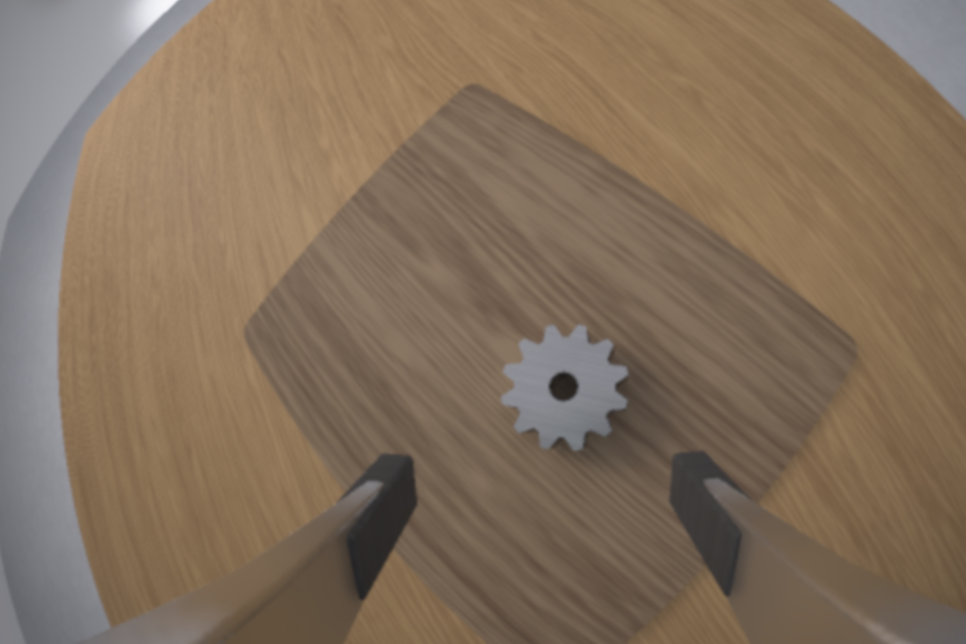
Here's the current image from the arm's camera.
Q: is it lined up with the gear near (543, 375) within 2cm or not
A: yes
Q: Tell me the horizontal and vertical moves to align the end effector with point (873, 515).
A: Shift 15.7cm to the right and 6.4cm down.
Q: The gear near (543, 375): still ahead of the fingertips after they advance 4cm in the direction they face?
A: yes
Q: Camera frame question: should the TCP go up or down to point at point (790, 78)?
A: The answer is up.
Q: I want to know the distance between the gripper fingertips and point (479, 445).
A: Point (479, 445) is 11.1cm away.
Q: need to line the fingers up with point (790, 78), which way, left or right?
A: Right, I think.
